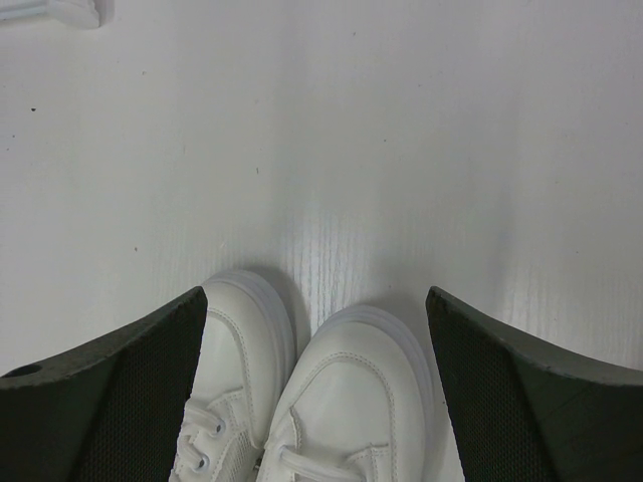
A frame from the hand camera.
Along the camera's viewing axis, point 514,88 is 21.4 cm out.
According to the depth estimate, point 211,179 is 28.1 cm from the camera.
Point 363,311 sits 22.3 cm from the camera.
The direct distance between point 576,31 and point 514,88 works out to 4.0 cm.
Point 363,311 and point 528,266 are 9.3 cm apart.
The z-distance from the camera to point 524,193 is 21.2 cm.
